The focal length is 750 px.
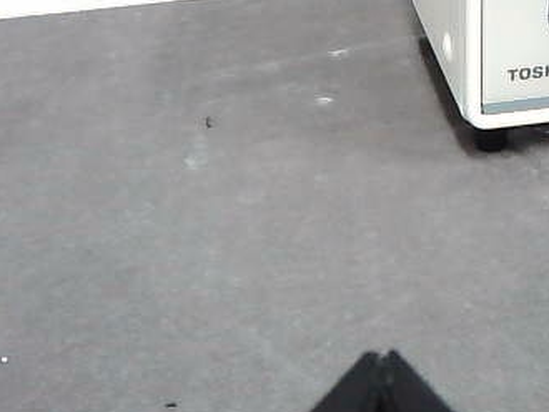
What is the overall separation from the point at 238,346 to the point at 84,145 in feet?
0.74

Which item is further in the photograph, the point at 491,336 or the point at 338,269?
the point at 338,269

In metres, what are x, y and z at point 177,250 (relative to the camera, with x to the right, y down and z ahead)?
(-0.047, 0.022, 0.379)

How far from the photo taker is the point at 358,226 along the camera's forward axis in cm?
37.3

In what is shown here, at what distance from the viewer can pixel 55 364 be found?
32.2cm

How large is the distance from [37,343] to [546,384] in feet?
0.69

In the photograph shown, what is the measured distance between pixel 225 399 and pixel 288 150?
196 mm

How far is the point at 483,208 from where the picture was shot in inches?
14.52

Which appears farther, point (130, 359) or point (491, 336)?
point (130, 359)

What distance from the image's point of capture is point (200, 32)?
642mm

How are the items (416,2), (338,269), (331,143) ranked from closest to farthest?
(338,269) → (331,143) → (416,2)

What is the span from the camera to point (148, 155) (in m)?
0.47

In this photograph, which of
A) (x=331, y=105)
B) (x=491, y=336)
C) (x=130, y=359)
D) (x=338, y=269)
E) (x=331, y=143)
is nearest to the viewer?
(x=491, y=336)

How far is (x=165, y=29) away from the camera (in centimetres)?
66.0

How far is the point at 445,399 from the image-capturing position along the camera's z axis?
0.27 metres

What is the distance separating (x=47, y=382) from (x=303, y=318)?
0.10 m

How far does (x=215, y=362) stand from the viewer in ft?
1.01

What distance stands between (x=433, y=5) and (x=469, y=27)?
0.11 m

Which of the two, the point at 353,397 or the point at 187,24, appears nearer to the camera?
the point at 353,397

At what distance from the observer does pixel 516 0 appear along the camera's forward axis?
352mm

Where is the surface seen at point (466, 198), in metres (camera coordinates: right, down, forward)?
(0.098, -0.004, 0.380)

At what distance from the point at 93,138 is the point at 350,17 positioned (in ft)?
0.81

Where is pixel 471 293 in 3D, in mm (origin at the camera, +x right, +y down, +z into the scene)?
(84, 38, 316)
